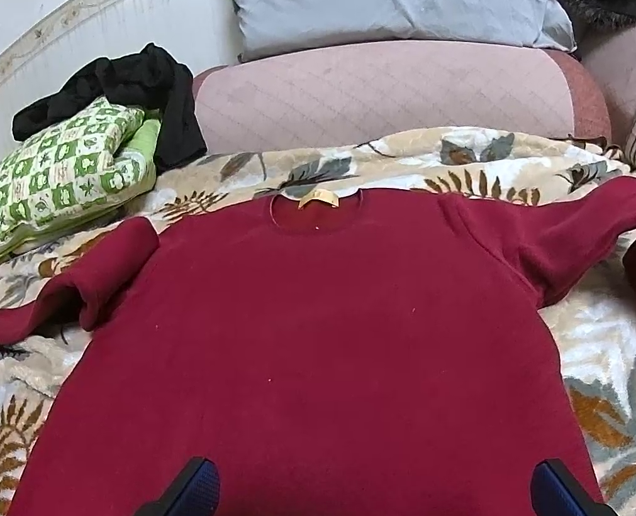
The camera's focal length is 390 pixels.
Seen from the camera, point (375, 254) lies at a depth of thirty-three centimetres.
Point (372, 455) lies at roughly seventeen centimetres from the camera.
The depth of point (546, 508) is eight centimetres.
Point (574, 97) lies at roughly fifty-two centimetres from the camera.
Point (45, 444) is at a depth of twenty centimetres.
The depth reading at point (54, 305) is thirty-two centimetres.
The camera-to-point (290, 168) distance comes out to fifty-eight centimetres.
